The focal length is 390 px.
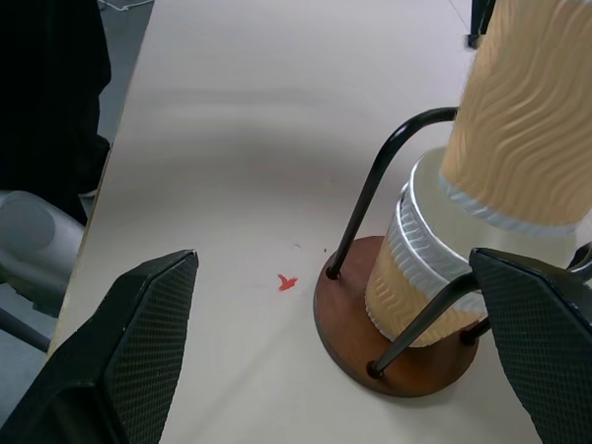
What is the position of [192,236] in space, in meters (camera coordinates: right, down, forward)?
(-0.070, 0.010, 0.266)

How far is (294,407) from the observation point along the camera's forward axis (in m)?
0.212

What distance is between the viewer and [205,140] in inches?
12.58

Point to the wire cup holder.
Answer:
(402, 350)

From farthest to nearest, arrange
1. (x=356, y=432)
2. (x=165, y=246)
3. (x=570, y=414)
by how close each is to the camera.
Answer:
(x=165, y=246) > (x=356, y=432) > (x=570, y=414)

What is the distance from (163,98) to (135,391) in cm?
32.4

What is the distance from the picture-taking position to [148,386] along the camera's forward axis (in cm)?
7.0

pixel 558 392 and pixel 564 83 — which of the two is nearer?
pixel 558 392

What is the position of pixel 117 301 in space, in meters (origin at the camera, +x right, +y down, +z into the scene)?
(-0.033, 0.015, 0.071)

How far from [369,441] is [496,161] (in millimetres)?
161

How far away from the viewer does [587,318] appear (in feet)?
0.212

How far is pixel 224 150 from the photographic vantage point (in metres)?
0.316

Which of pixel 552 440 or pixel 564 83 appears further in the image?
pixel 564 83

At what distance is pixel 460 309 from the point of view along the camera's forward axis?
0.164 metres

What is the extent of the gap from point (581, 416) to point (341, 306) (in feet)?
0.593

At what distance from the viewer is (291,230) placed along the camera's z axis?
0.280 meters

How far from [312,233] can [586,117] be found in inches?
7.54

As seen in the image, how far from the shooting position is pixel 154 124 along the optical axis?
0.322 m
